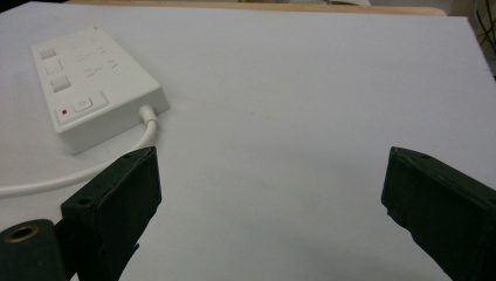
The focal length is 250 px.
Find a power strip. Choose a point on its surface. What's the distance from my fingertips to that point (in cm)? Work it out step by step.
Where the fingertips would meet: at (267, 159), depth: about 11.2 cm
Power strip: at (98, 87), depth: about 22.2 cm
Forward = object depth - fingertip depth = 22.2 - 11.2 = 11.0 cm
Right of the fingertips: about -13.9 cm
Down from the fingertips: about -5.6 cm
Total distance = sqrt(forward^2 + right^2 + down^2) = sqrt(11.0^2 + (-13.9)^2 + (-5.6)^2) = 18.6 cm
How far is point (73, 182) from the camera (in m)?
0.178
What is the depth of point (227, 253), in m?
0.135
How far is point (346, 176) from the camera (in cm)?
16.2
